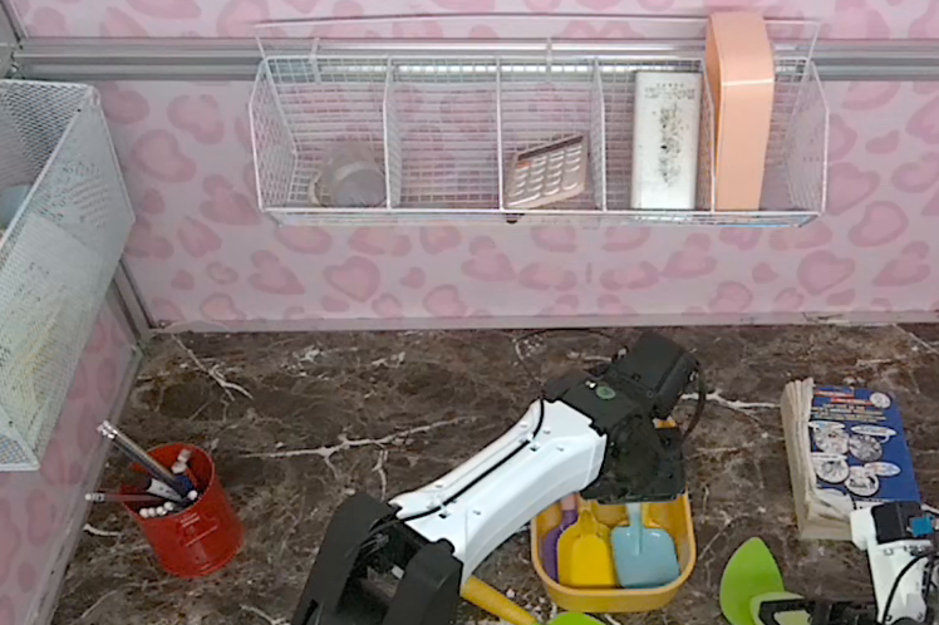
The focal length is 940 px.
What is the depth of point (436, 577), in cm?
56.8
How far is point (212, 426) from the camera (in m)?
1.140
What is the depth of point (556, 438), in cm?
69.3
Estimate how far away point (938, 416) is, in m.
1.137
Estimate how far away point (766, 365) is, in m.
1.193
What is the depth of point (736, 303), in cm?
126.1
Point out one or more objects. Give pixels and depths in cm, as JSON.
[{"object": "narrow green trowel yellow handle", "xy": [753, 572], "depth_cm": 98.5}, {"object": "red pen cup", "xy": [172, 490], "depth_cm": 97.4}, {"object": "thick blue cover book", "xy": [849, 448], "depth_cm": 107.3}]
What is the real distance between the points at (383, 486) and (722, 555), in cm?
38.7
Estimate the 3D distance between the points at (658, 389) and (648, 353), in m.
0.032
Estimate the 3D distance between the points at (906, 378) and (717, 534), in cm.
34.8
